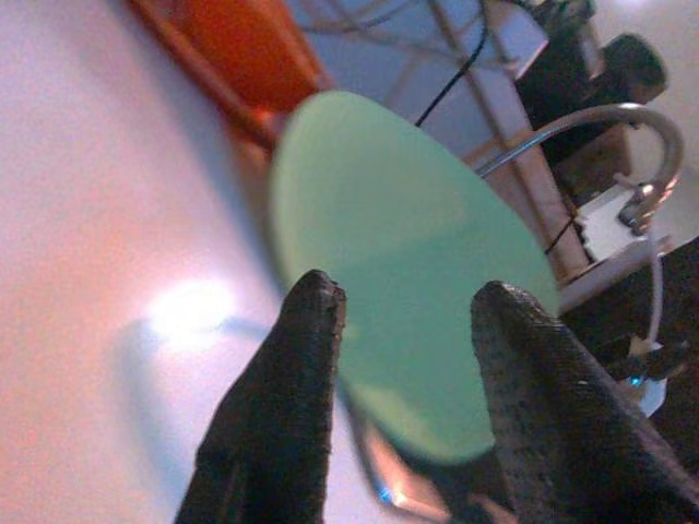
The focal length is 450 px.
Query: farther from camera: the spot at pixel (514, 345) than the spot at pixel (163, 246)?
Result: No.
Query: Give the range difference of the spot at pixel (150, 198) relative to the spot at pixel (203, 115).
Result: About -3.0 inches.
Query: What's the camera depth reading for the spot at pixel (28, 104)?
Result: About 5.5 inches.
